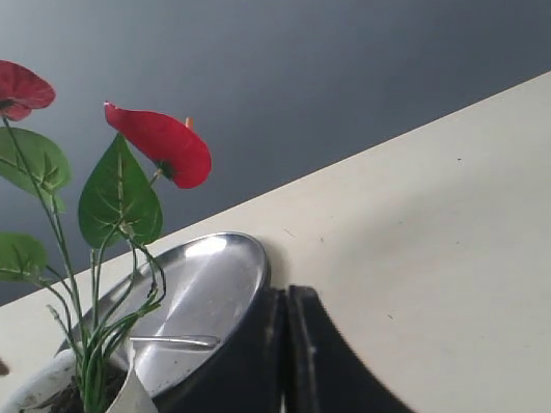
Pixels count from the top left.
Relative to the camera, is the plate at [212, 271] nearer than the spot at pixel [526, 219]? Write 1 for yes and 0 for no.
0
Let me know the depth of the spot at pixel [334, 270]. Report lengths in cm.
It's about 48.5 cm away.
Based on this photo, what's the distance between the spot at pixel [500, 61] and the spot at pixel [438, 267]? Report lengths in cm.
Looks like 58.4 cm.
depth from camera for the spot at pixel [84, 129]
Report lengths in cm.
It's about 94.2 cm away.
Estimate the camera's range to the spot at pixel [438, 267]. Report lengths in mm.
Close to 423 mm.
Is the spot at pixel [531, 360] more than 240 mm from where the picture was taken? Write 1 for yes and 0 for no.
1
